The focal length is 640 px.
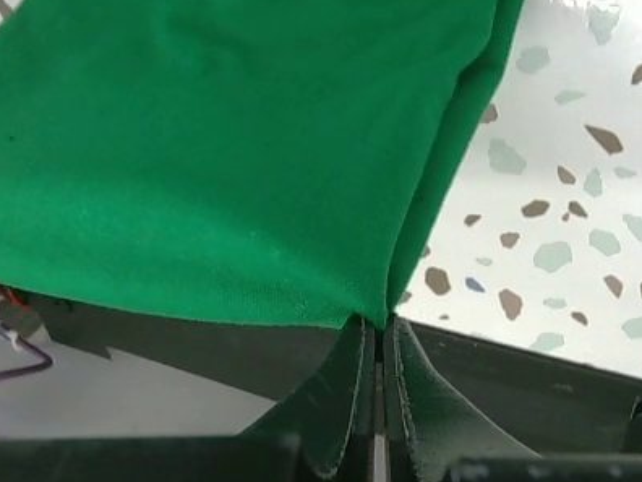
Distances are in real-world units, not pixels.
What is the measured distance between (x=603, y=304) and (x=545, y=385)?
6.9 cm

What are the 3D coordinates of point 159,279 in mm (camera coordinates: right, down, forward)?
(-45, 11, 185)

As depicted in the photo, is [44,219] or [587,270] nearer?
[44,219]

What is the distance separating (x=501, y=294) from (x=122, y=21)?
0.219 metres

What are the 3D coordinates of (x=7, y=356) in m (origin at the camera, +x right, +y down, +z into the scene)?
(-0.302, 0.111, 0.644)

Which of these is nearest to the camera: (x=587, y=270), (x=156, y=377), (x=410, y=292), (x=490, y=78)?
(x=490, y=78)

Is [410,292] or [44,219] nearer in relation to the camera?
[44,219]

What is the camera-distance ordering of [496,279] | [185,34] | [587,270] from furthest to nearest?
[496,279] → [587,270] → [185,34]

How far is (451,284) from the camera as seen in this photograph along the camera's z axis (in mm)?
339

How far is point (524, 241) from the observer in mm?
302

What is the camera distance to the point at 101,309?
1.662ft

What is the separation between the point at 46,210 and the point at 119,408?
1.445 feet

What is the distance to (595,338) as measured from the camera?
31.6cm

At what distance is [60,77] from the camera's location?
0.256m

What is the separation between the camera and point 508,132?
273mm

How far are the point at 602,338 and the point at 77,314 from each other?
40.0 centimetres

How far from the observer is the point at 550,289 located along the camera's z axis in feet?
1.022

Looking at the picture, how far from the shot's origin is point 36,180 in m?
0.208

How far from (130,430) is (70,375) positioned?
0.076m

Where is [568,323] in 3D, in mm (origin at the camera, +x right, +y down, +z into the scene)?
(128, 43, 319)

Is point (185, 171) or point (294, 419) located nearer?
point (294, 419)

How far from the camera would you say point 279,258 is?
0.512 feet

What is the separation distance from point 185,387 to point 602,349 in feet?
1.083
